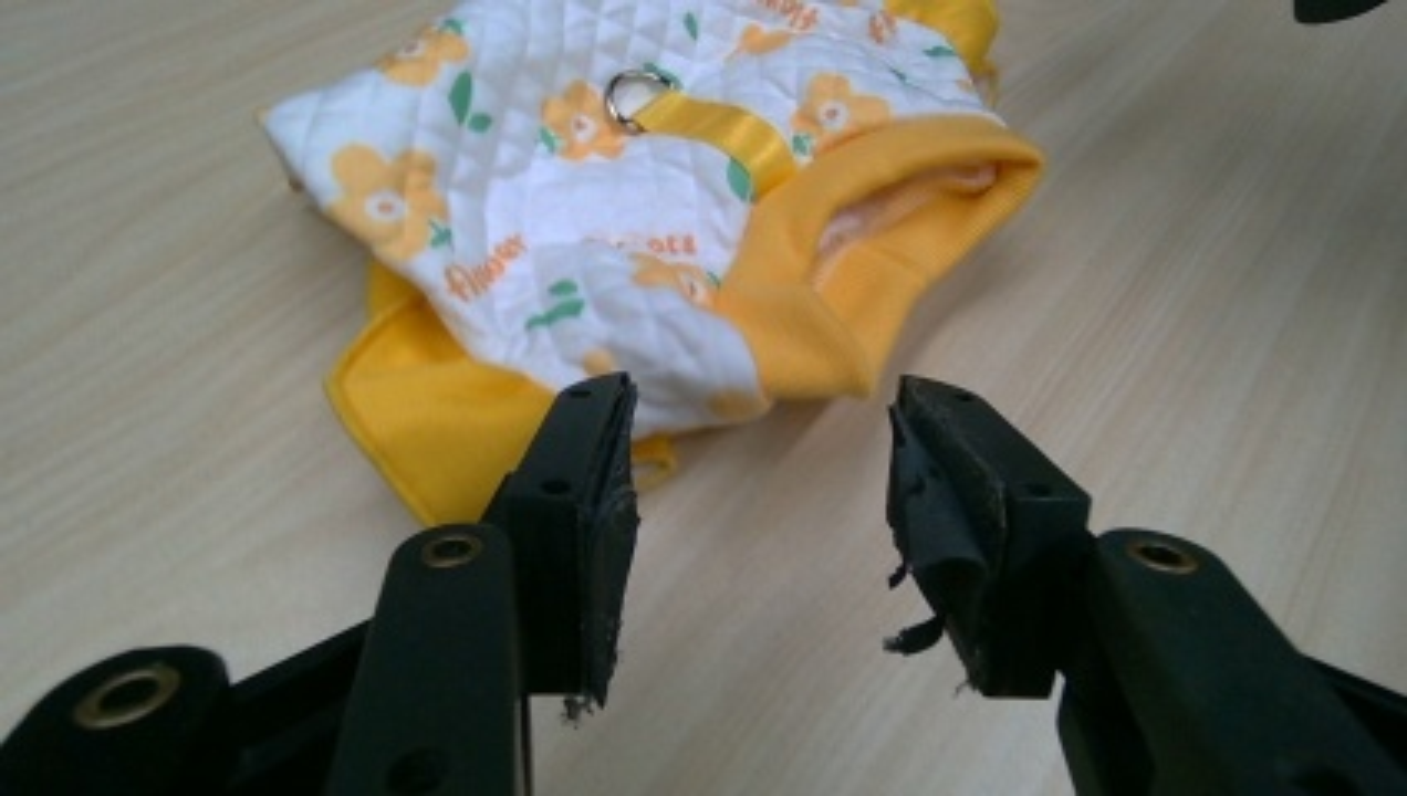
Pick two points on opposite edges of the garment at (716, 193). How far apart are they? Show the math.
Real size ≈ 17.3 cm
Opposite edges: (374, 285), (996, 119)
Size in the image = √((996 − 374)² + (285 − 119)²) = 644 px
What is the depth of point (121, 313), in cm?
18.1
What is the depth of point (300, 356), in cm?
17.9
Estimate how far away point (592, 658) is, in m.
0.076
